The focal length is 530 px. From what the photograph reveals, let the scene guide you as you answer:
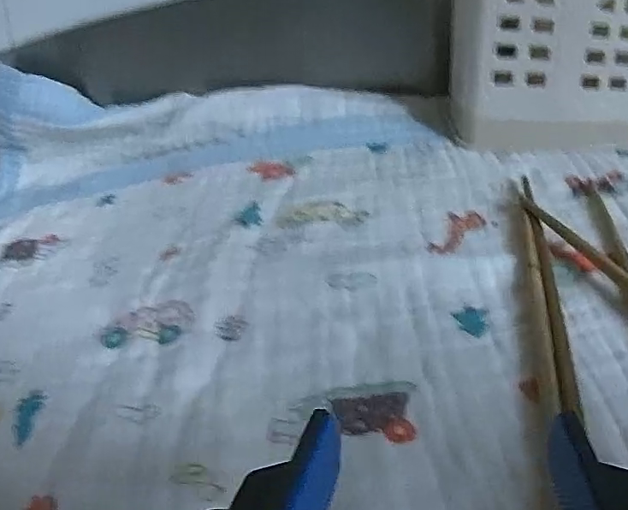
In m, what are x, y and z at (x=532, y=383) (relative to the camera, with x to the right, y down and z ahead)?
(0.084, 0.050, 0.189)

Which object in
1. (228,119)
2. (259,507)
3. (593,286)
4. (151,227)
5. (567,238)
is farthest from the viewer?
(228,119)

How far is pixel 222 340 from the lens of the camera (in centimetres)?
23.3

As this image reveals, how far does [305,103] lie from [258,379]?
0.784 feet

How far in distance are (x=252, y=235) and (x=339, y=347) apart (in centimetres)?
10.0

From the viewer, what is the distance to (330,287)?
0.825 feet

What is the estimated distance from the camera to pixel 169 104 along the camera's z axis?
0.393m

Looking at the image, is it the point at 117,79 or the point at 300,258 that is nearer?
the point at 300,258

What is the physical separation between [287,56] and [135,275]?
215 mm

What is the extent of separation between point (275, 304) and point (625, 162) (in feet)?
0.841

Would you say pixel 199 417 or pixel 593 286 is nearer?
pixel 199 417

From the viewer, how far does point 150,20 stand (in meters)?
0.379

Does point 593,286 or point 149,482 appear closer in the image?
point 149,482

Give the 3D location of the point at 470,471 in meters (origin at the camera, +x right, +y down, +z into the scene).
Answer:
(0.051, 0.074, 0.164)

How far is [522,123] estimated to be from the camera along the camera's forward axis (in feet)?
1.084

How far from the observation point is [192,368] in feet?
0.729

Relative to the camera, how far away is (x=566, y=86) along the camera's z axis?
0.310m

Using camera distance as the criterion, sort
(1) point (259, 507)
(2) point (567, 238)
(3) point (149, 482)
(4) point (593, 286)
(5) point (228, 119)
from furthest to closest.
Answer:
(5) point (228, 119), (2) point (567, 238), (4) point (593, 286), (3) point (149, 482), (1) point (259, 507)

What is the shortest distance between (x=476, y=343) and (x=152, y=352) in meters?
0.145

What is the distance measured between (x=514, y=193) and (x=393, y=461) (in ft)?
0.624

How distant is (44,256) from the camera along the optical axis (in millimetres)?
314

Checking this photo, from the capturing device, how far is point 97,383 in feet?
0.731

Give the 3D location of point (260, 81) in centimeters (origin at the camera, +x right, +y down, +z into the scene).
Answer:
(-4.7, -13.8, 40.9)
